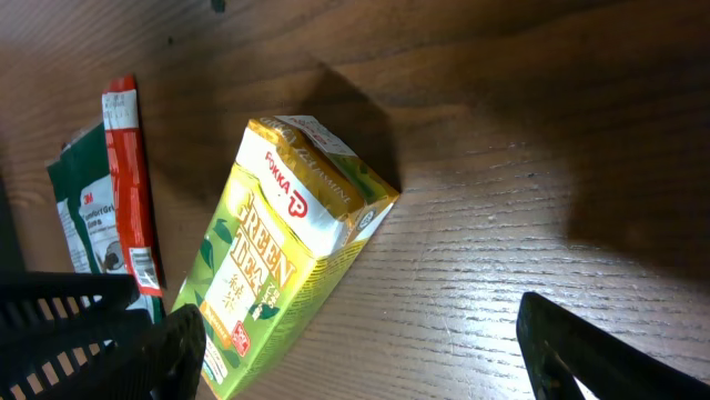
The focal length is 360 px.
Prompt: Measured only along the gripper's pointing direction, how far away from the fingertips is the red packet at (119,99)? Tell me briefly.
Response: About 174 millimetres, forward only.

Prompt: Where do I need to move, side to side and up and down, to be pointing at the red packet at (119,99)? Answer in a sentence.
Response: Translate 158 millimetres to the left and 32 millimetres up.

